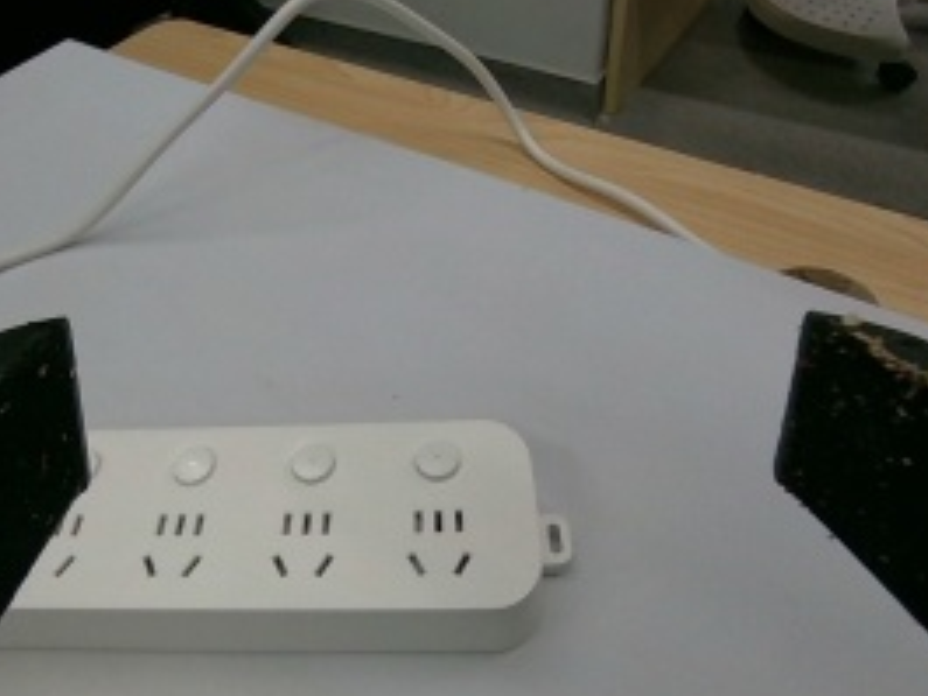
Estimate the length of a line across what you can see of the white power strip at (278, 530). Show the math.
Real span ≈ 7.2 cm
Endpoints: (278, 428), (278, 648)
Span in pixels = 648 - 428 = 220 px
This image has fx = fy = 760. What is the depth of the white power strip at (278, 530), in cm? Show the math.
Distance = focal length * real span / span in pixels = 760 * 7.2 / 220 = 24.9 cm
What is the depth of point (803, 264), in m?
0.374
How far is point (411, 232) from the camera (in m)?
0.393
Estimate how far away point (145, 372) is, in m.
0.341
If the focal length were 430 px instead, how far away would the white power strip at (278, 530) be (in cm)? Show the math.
Distance = focal length * real span / span in pixels = 430 * 7.2 / 220 = 14.1 cm
